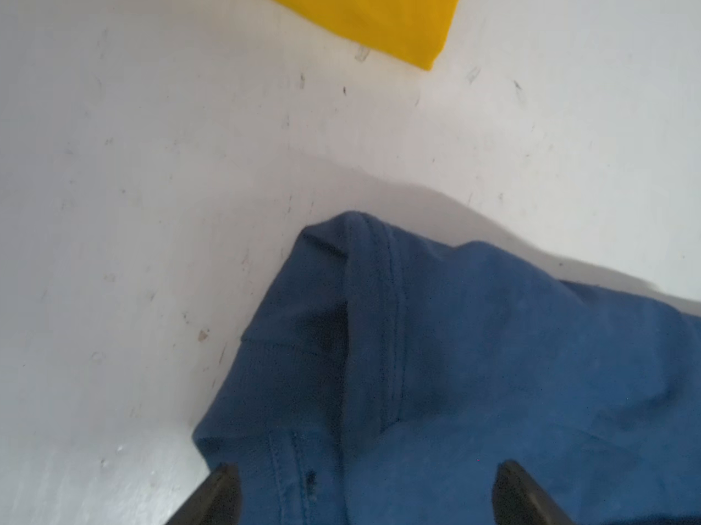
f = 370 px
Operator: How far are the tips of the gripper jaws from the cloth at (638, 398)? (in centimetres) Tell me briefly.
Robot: Estimated at 13.2 centimetres.
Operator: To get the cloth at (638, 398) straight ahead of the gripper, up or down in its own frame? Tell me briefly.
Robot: It's down.
